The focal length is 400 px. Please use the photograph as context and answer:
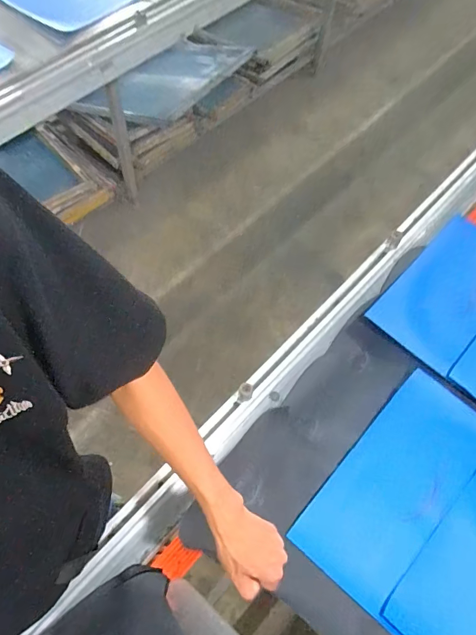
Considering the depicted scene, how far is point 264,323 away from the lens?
75.48 inches

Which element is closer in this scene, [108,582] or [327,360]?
[108,582]

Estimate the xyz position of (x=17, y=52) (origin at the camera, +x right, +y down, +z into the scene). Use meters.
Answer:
(-0.654, -0.741, 1.269)

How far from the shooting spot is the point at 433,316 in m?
0.859

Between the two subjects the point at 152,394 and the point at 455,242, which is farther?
the point at 455,242

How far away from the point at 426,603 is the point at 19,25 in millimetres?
1847

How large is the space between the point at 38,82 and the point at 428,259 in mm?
1197

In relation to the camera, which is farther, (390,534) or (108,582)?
(390,534)

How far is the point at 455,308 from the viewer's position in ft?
2.884

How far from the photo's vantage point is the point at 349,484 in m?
0.633

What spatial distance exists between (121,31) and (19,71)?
33.9 cm

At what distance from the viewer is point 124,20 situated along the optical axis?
141.2cm

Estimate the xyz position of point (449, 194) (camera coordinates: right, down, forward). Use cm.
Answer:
(49.6, -26.5, 107.1)

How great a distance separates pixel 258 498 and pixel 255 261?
160.8 cm

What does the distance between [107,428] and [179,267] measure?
0.888 m

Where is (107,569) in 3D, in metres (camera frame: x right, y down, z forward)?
(-0.202, 0.391, 0.527)

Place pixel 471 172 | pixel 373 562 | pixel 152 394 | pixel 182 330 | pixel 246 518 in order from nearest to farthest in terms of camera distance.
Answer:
pixel 152 394 → pixel 246 518 → pixel 373 562 → pixel 471 172 → pixel 182 330

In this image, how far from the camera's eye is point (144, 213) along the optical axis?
2112mm

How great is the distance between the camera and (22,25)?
1.387 meters

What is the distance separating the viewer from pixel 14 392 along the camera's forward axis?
251mm

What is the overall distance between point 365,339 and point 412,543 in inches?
14.66

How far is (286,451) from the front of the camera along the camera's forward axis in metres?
0.656

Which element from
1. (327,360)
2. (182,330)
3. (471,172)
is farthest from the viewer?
(182,330)
